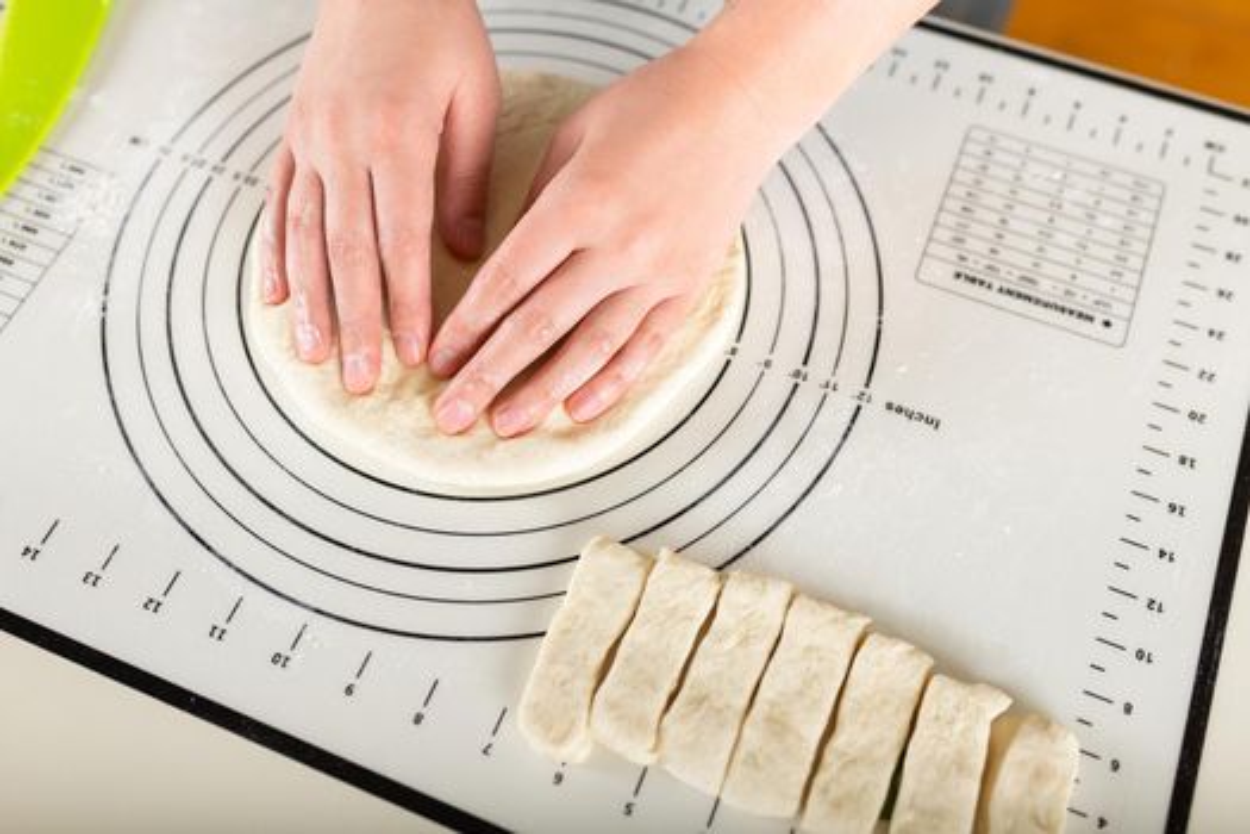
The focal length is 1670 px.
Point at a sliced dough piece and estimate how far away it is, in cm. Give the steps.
Position in the image: (791, 708)
Opposite edges: (753, 811), (832, 606)
Size in pixels = sqrt((832 - 753)**2 + (811 - 606)**2) = 220 px
Actual size ~ 7.6 cm
Depth = focal length * actual size / size in pixels = 1670 * 7.6 / 220 = 57.7 cm
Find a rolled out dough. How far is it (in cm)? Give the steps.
Position in the image: (415, 391)
Opposite edges: (310, 434), (739, 244)
Size in pixels = sqrt((739 - 310)**2 + (434 - 244)**2) = 469 px
Actual size ~ 18.1 cm
Depth = focal length * actual size / size in pixels = 1670 * 18.1 / 469 = 64.4 cm
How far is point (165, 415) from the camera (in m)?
0.649
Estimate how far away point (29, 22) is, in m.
0.739
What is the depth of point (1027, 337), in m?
0.666
